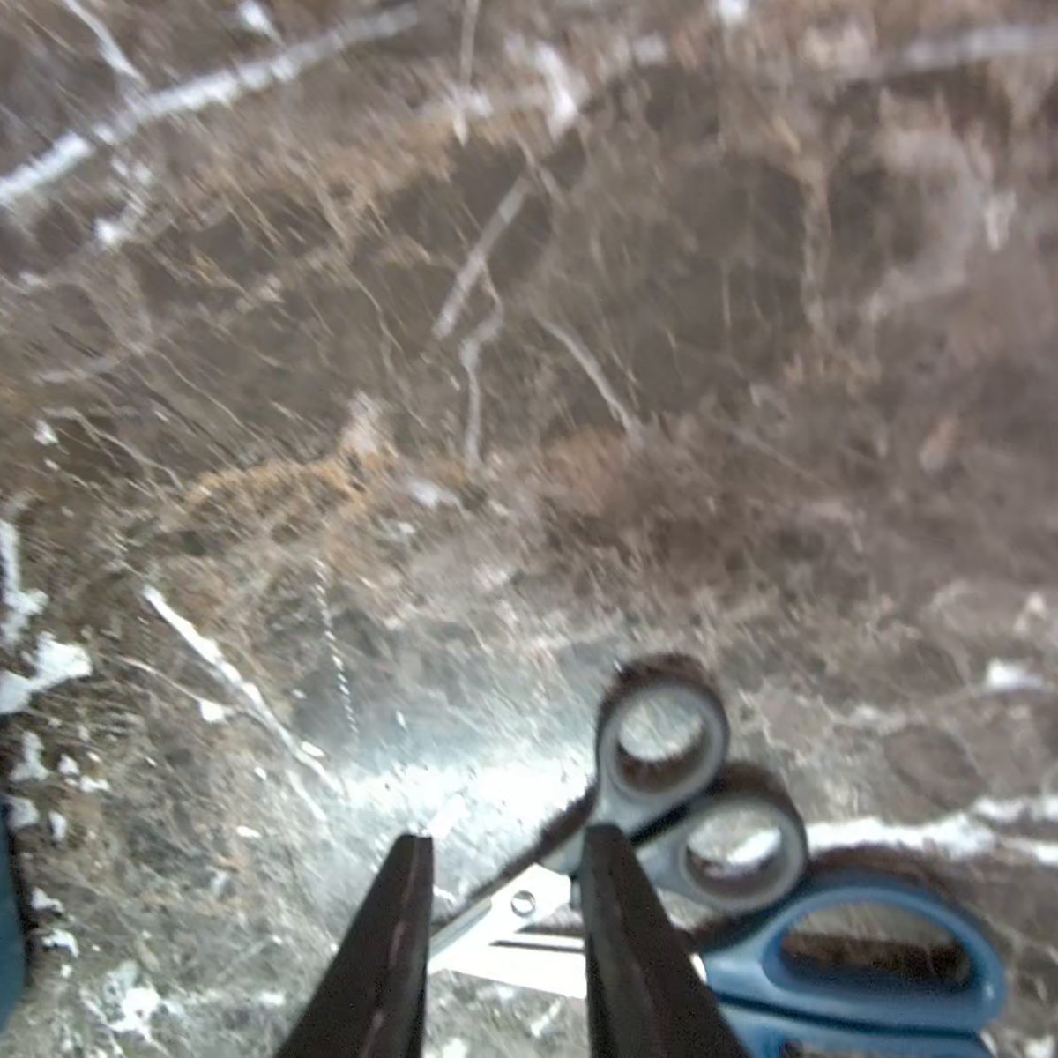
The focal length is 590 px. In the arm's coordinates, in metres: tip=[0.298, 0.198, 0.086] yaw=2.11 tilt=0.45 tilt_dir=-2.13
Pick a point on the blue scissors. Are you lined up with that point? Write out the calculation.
Blue scissors: at (786, 1001)
Where the gripper would land: (554, 704)
Offset right in the picture ≈ 0.062 m
Offset up in the picture ≈ -0.066 m
Picture right, in the arm's axes = (cos(yaw), sin(yaw)) = (cos(2.11), sin(2.11)) = (-0.513, 0.858)
Picture up, in the arm's axes = (-sin(yaw), cos(yaw)) = (-0.858, -0.513)
Move = offset right × picture right + offset up × picture up = 0.062 × (-0.513, 0.858) + (-0.066) × (-0.858, -0.513) = (0.025, 0.087) m
New position = tip + move = (0.298, 0.198) + (0.025, 0.087) = (0.323, 0.285) m
Length of the move = √(0.025² + 0.087²) = 0.091 m
Lined up (within 0.02 m)? 0.091 ≥ 0.02, so no
